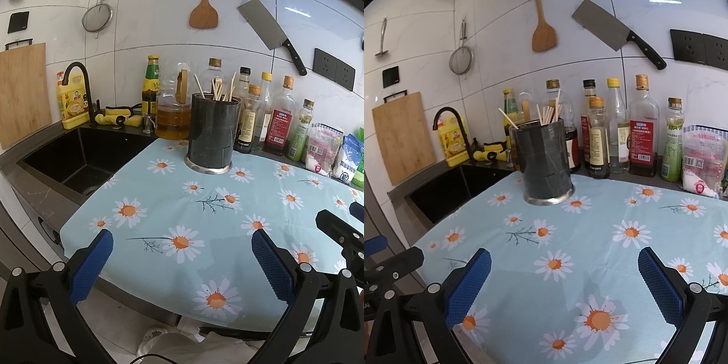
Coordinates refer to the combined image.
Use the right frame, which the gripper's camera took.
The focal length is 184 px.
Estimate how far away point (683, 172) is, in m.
0.362
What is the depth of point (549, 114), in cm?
38.0
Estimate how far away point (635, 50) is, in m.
0.322
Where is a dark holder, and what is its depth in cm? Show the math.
Location: (546, 164)
Edge pixels: (520, 167), (568, 159)
Span in the image = √((568 - 520)² + (167 - 159)²) = 49 px
Actual span ≈ 10.0 cm
Distance = focal length · actual span / span in the image = 184 · 10.0 / 49 = 37.6 cm
